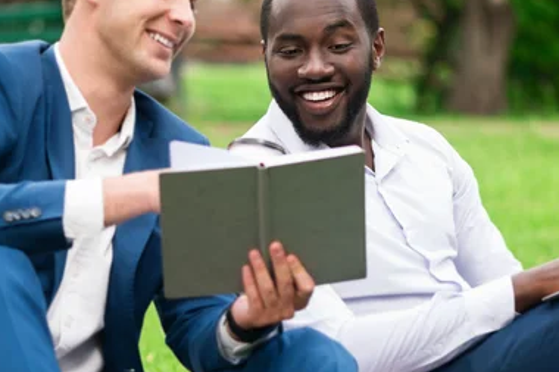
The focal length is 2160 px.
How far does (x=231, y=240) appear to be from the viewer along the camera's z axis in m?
3.66

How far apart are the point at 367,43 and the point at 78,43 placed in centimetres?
87

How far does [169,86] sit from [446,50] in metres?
4.04

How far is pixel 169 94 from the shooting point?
22212 millimetres

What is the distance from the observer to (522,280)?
4521 mm

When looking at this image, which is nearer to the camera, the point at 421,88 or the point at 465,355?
the point at 465,355

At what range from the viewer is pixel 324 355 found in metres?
3.87

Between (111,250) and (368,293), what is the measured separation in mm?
743

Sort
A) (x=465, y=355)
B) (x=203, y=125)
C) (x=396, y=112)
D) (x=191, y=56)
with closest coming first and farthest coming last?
(x=465, y=355), (x=203, y=125), (x=396, y=112), (x=191, y=56)

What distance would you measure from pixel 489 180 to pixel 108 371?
9179 mm

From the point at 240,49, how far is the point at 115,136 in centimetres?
2576

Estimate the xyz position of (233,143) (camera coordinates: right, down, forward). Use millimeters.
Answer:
(-103, -95, 4805)

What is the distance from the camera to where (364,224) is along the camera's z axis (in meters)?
3.78

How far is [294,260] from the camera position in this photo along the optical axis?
369 cm

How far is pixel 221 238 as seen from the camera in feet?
12.0

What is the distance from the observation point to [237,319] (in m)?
3.93

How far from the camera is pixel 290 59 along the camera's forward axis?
4.81 meters

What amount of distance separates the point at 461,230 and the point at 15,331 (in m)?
1.72

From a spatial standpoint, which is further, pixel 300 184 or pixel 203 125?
pixel 203 125

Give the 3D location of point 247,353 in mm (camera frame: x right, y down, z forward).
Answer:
(-58, 309, 3972)

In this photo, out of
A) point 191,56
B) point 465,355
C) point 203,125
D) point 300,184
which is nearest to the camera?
point 300,184

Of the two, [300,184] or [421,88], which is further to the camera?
[421,88]

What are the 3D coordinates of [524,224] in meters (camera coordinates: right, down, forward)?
(1.26, 0.20, 11.06)
